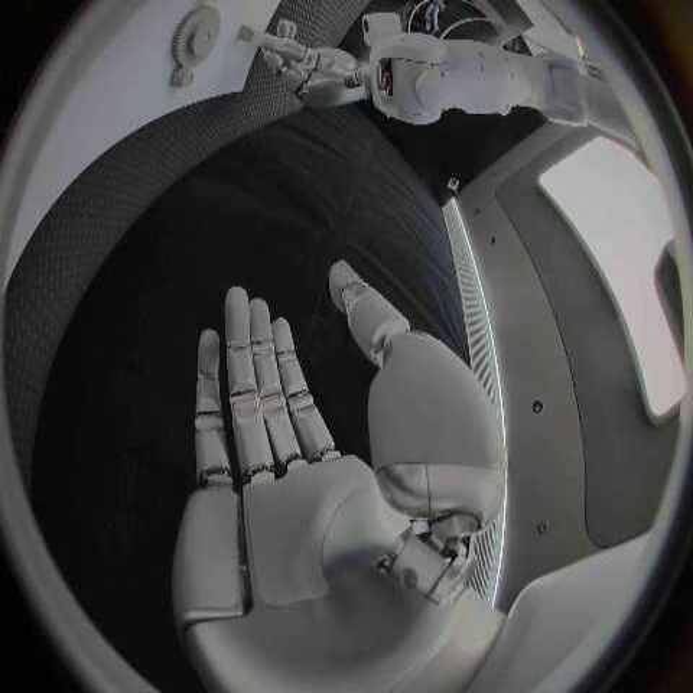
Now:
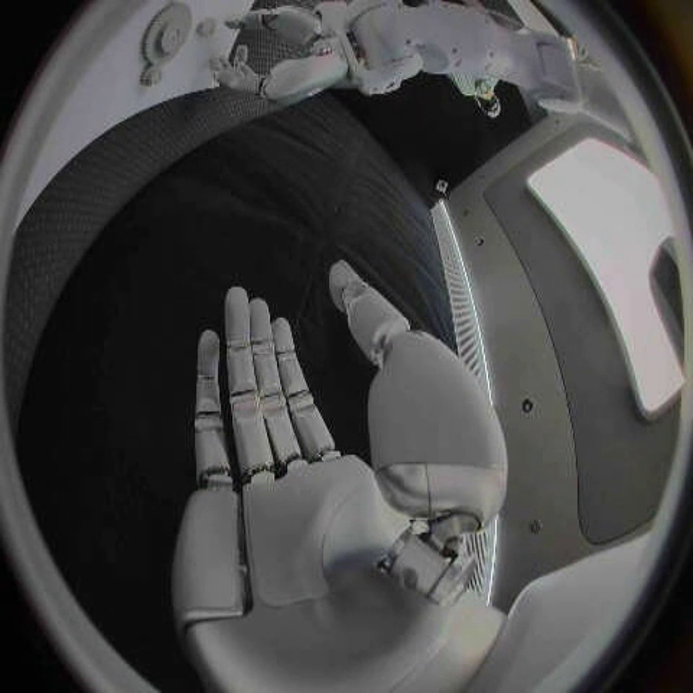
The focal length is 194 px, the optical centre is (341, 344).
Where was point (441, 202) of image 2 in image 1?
[452, 200]
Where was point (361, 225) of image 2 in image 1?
[374, 224]
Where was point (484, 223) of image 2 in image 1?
[495, 221]
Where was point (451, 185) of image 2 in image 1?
[462, 183]
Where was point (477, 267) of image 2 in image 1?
[488, 266]
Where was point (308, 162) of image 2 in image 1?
[321, 162]
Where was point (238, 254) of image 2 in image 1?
[257, 252]
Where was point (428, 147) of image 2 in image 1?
[438, 146]
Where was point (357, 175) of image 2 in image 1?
[369, 174]
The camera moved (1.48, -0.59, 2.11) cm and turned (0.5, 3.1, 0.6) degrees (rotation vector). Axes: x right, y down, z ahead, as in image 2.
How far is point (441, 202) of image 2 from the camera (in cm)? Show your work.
Match in image 1: (452, 200)
Lens distortion: too large to triangulate
Depth by eye ≈ 209.7 cm
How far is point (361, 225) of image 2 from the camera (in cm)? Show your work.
Match in image 1: (374, 224)
Lens distortion: too large to triangulate
Depth by eye ≈ 98.8 cm
